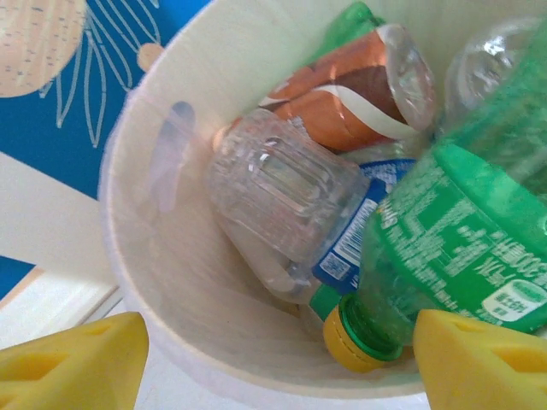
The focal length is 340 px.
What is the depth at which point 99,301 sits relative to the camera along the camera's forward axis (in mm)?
573

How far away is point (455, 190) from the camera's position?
0.315 ft

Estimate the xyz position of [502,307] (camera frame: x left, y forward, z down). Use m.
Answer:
(-0.065, 0.095, 0.030)

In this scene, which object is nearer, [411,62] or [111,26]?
[411,62]

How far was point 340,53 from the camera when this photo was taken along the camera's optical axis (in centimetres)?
17.9

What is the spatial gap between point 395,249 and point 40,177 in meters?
0.432

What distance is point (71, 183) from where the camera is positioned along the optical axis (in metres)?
0.425

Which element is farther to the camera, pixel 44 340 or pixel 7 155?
pixel 7 155

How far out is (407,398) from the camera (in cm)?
9.7

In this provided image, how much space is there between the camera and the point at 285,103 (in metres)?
0.199

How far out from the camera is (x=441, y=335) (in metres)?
0.079

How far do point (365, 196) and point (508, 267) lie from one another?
8.2cm

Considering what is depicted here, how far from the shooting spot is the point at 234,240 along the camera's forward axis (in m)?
0.240

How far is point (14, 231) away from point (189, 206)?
13.19 inches

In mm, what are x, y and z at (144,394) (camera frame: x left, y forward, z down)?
(181, 465, 265)

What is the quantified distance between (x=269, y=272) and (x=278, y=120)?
10.3 centimetres

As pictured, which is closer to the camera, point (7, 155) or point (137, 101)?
point (137, 101)
